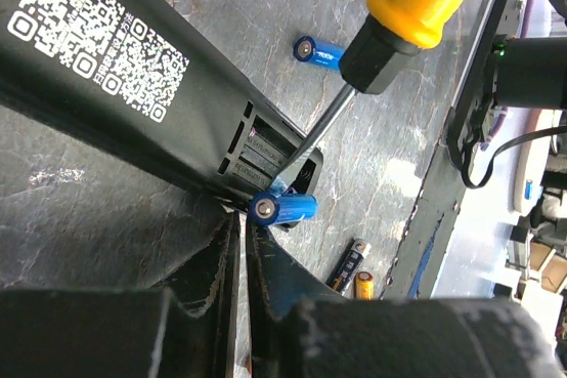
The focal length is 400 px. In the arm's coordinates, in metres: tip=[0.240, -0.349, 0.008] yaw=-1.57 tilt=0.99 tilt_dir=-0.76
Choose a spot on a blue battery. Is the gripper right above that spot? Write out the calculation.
Blue battery: pixel (270, 208)
Where the gripper would land: (239, 220)
Error right in the picture: about -0.005 m, ignoring height (the point only appears right of the landing spot because of the viewpoint)
Error up in the picture: about 0.010 m
Picture right, in the arm's axes = (cos(yaw), sin(yaw)) = (cos(-1.57), sin(-1.57)) = (0.001, -1.000)
Picture up, in the arm's axes = (-sin(yaw), cos(yaw)) = (1.000, 0.001)
Move = error right * picture right + error up * picture up = -0.005 * (0.001, -1.000) + 0.010 * (1.000, 0.001) = (0.010, 0.005) m
Goal = tip + move = (0.240, -0.349) + (0.010, 0.005) = (0.250, -0.344) m
Length of the move = sqrt(0.010^2 + 0.005^2) = 0.011 m
Lined up (within 0.02 m)? 0.011 < 0.02, so yes
